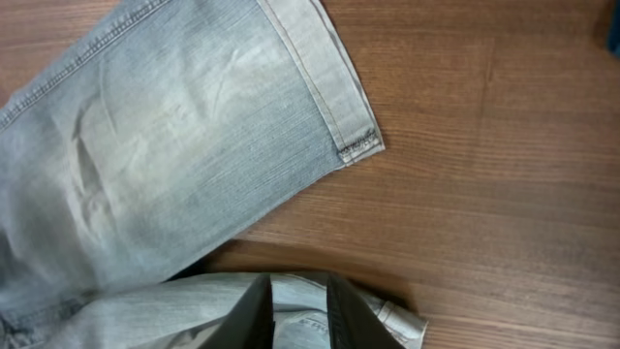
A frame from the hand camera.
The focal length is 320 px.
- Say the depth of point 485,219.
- About 24.4 cm
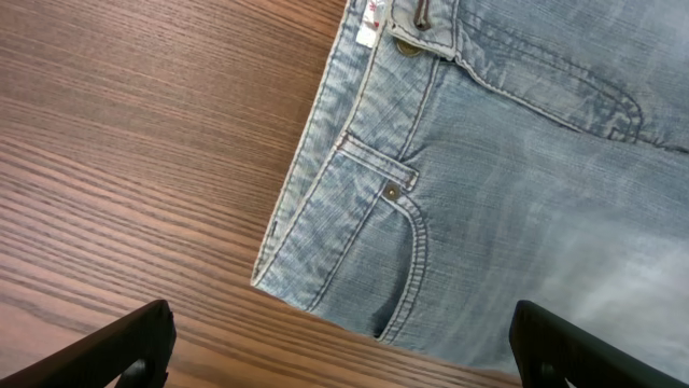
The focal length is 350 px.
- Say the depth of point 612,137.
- About 22.8 cm
